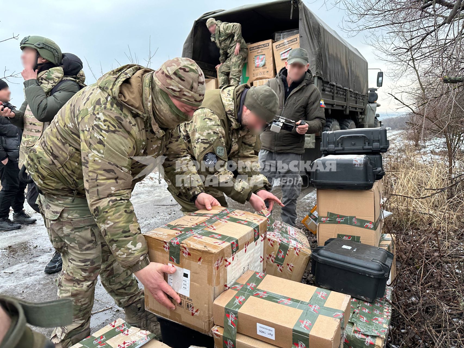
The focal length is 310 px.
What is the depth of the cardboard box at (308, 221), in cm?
345.3
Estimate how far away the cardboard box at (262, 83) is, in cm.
530.1
